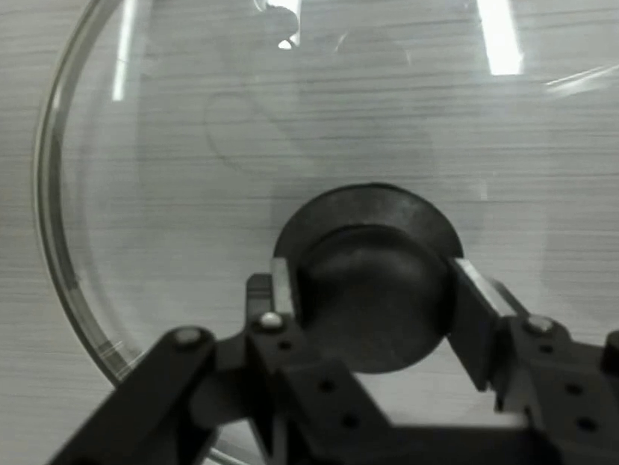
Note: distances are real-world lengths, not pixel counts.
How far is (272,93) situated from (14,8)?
0.100m

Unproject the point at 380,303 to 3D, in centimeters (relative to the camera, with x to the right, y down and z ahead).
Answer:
(2.0, 2.1, 16.2)

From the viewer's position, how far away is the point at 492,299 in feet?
0.471

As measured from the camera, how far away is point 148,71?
0.201 m

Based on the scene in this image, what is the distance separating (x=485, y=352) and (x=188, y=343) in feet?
0.245

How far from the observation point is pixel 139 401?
96mm

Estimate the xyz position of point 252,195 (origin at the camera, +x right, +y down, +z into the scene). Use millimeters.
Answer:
(-23, -15, 216)

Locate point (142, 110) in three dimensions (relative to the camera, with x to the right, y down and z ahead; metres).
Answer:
(-0.065, -0.047, 0.208)

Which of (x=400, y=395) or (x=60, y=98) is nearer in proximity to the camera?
(x=60, y=98)

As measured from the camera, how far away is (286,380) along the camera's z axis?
100 mm

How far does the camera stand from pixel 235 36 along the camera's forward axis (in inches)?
7.56

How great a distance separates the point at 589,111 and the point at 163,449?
174mm

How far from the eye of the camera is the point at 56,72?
193 millimetres

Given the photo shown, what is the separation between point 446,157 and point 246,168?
0.245 ft

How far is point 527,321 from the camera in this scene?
13.1 cm

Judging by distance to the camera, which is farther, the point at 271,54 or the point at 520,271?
the point at 520,271

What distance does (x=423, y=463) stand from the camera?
78 millimetres

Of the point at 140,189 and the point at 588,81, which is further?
the point at 140,189

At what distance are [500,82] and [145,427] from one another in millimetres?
160

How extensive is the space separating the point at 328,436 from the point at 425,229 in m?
0.100

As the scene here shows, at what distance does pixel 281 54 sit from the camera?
0.633ft

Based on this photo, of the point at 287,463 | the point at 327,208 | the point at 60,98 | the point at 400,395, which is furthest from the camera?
the point at 400,395

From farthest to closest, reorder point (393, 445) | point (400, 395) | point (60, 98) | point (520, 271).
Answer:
point (400, 395) → point (520, 271) → point (60, 98) → point (393, 445)
